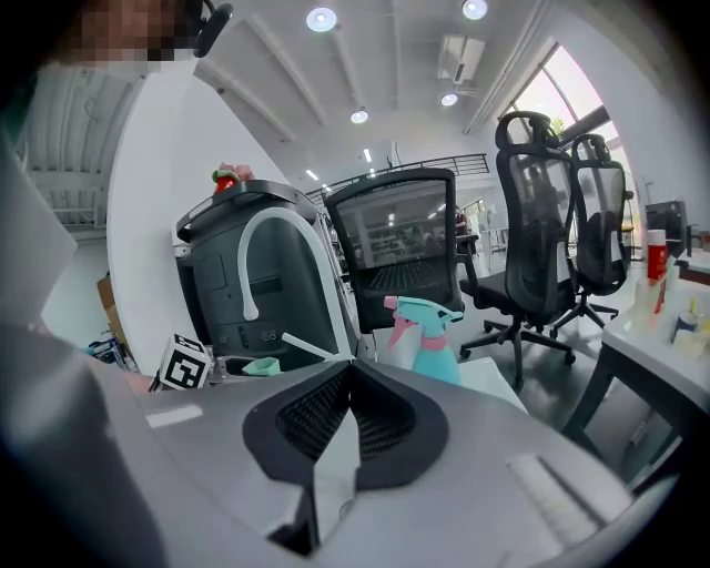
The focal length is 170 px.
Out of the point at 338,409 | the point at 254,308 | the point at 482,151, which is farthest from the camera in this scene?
the point at 482,151

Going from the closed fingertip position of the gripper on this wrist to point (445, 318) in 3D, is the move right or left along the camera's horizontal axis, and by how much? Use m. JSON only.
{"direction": "right", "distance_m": 0.114}

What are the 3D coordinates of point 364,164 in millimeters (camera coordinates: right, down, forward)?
(398, -3973, 5126)

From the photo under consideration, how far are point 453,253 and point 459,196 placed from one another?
19.202ft

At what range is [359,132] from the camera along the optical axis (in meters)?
4.494

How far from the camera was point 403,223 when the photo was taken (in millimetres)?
603

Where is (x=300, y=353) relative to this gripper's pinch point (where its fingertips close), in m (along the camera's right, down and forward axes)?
(-0.165, 0.186, 0.402)

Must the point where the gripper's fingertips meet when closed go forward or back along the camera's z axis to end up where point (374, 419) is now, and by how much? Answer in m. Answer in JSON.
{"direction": "back", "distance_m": 0.029}

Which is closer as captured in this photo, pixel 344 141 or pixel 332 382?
pixel 332 382

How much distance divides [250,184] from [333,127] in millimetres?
6249

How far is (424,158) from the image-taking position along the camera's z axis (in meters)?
4.593

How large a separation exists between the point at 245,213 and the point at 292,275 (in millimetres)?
254

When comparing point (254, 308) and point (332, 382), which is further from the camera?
point (254, 308)

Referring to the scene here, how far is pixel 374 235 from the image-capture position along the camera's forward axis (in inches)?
25.37

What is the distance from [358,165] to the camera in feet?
16.973

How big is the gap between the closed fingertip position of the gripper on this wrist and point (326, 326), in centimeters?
47.3

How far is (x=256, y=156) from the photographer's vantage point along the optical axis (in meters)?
2.099

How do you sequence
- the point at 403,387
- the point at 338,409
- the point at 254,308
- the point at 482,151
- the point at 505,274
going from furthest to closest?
the point at 482,151 > the point at 505,274 > the point at 254,308 > the point at 338,409 > the point at 403,387

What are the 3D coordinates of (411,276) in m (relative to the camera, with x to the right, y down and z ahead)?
(0.245, -0.013, 0.687)

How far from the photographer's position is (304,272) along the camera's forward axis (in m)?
0.522

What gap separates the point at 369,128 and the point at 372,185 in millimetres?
6059

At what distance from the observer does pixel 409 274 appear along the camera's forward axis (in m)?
0.686

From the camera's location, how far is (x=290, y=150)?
4865mm

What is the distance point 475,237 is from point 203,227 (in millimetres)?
1157

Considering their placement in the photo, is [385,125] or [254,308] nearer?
[254,308]

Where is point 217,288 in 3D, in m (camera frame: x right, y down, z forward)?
(-0.482, 0.032, 0.506)

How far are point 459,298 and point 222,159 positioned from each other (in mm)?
2608
